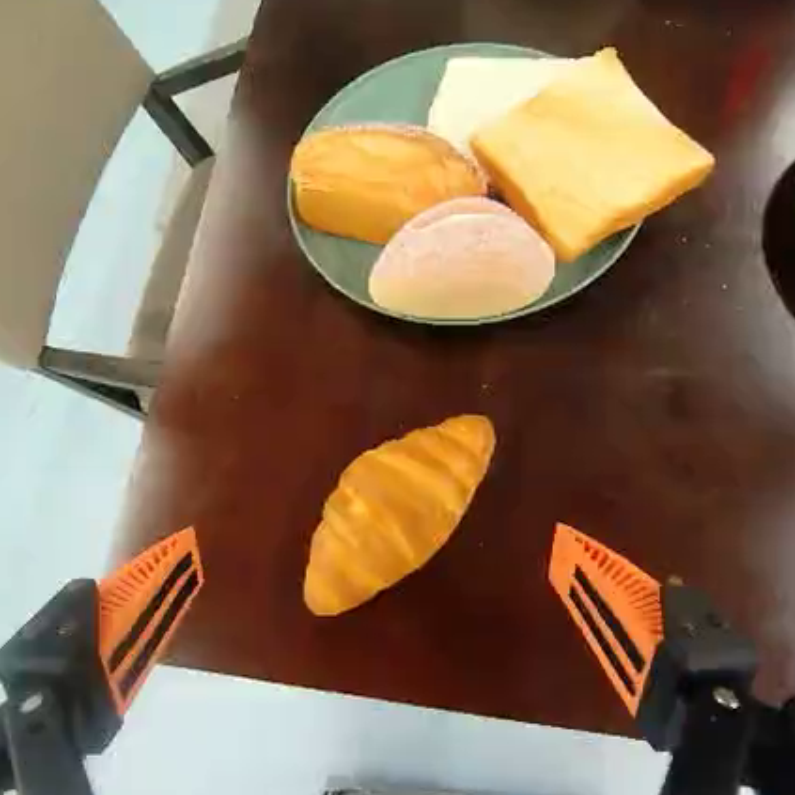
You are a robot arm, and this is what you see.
Operator: To reach the green plate at (397, 91), which vertical direction in the picture must the golden croissant at (397, 504) travel?
[A] up
[B] down
Robot: A
Operator: Would the golden croissant at (397, 504) be too wide to fit between fingers spread 0.03 m apart?
[A] Yes
[B] No
Robot: A
Operator: Looking at the green plate at (397, 91), would the golden croissant at (397, 504) have to come closer to the camera or go farther from it to end up there?
[A] farther
[B] closer
Robot: A
